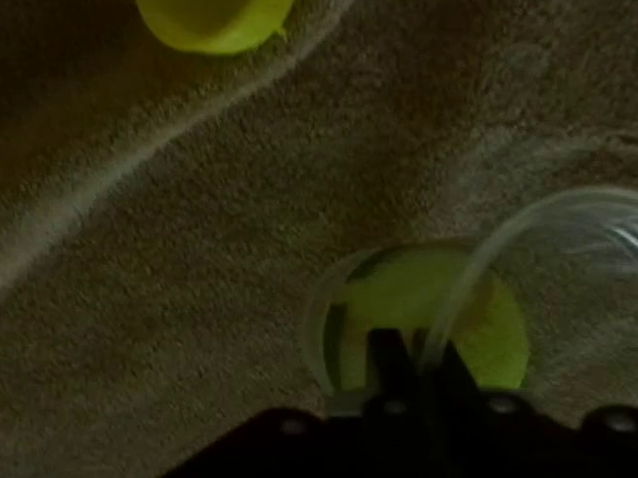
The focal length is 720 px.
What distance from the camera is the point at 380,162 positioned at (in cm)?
32.4

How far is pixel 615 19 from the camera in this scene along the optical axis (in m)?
0.29

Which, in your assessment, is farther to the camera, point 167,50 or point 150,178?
point 150,178

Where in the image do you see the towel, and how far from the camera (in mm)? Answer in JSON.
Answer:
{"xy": [161, 256], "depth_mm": 356}

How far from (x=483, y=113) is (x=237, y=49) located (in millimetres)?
109

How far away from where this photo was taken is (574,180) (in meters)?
0.33

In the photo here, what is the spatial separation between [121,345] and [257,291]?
0.09 m

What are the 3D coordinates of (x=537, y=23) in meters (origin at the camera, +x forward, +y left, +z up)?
(0.292, -0.085, 0.084)

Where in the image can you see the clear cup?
(562,306)

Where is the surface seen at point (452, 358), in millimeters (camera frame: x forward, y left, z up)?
(150, -28, -25)

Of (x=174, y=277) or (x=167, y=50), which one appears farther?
(x=174, y=277)

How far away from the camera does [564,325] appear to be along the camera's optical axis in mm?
353

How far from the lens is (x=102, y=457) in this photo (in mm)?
432

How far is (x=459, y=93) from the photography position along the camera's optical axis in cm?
30.5

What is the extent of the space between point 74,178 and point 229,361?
0.432ft

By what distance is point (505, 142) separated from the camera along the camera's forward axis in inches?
12.45

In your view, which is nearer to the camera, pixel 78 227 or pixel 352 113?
pixel 352 113

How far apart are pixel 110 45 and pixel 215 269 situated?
11.7 cm

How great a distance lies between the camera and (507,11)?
0.29 m
